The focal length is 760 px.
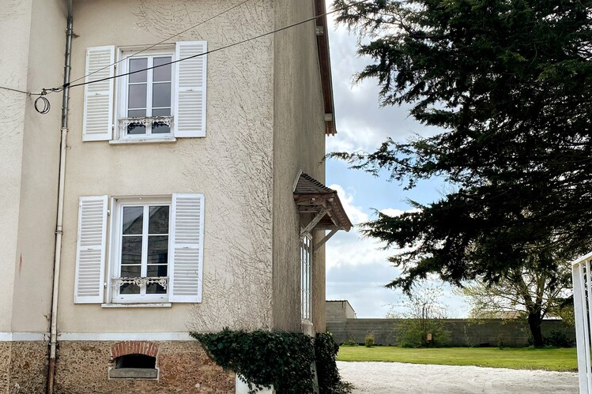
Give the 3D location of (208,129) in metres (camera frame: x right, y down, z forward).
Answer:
(-1.49, -1.14, 12.95)

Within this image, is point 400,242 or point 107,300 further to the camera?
point 400,242

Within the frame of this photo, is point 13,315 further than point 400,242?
No

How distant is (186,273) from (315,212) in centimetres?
407

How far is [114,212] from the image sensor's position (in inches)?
512

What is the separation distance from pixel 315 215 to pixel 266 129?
3470mm

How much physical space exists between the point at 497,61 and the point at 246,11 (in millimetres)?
4328

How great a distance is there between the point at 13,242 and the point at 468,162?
26.7ft

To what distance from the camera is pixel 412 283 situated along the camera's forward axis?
15.0m

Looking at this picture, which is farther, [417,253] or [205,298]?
[417,253]

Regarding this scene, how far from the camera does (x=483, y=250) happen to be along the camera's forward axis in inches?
548

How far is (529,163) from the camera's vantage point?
13.9 meters

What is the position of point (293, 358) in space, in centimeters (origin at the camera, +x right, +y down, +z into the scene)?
(-4, 272, 1271)

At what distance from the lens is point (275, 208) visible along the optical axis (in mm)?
12881

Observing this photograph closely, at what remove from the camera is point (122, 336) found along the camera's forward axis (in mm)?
12402

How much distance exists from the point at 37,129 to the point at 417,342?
25.2m

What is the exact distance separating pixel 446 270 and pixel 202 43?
21.1 feet

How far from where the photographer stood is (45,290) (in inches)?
492

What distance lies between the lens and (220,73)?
13149 millimetres

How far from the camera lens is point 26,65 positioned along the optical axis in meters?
12.5

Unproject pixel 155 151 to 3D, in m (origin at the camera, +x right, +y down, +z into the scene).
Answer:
(-2.41, -0.77, 13.00)
